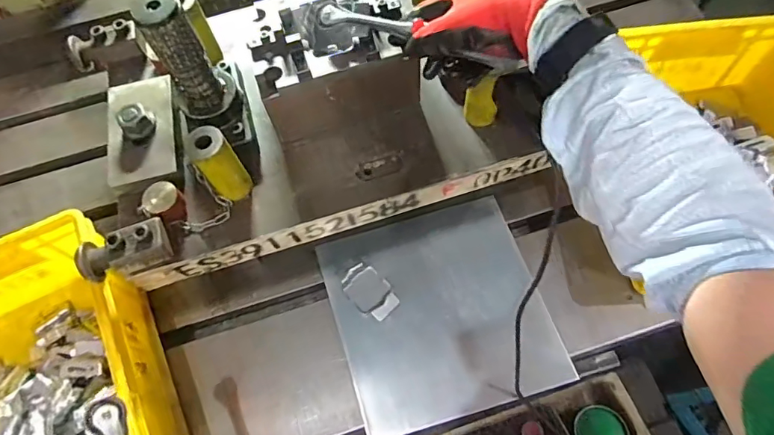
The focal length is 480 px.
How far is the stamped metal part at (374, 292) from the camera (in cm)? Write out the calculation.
Edges: (348, 270), (390, 313)
Physical size ≈ 8.0 cm
Size in pixels = √((390 − 348)² + (313 − 270)²) = 60 px
Distance = focal length × physical size / size in pixels = 480 × 8.0 / 60 = 64.0 cm
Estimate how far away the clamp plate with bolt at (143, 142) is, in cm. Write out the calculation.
Edges: (141, 80), (143, 188)
Physical size ≈ 13.1 cm
Size in pixels = √((143 − 141)² + (188 − 80)²) = 108 px
Distance = focal length × physical size / size in pixels = 480 × 13.1 / 108 = 58.2 cm
